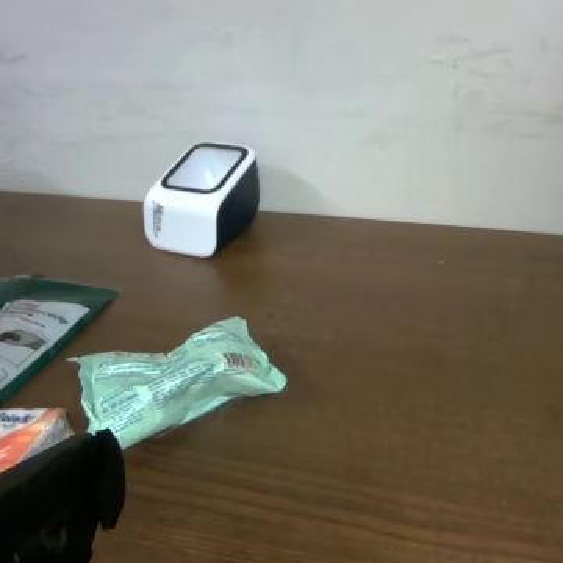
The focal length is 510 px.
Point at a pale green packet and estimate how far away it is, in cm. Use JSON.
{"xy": [149, 391], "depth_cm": 30.1}
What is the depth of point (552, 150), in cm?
56.7
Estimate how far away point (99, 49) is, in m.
0.591
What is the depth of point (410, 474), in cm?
29.9
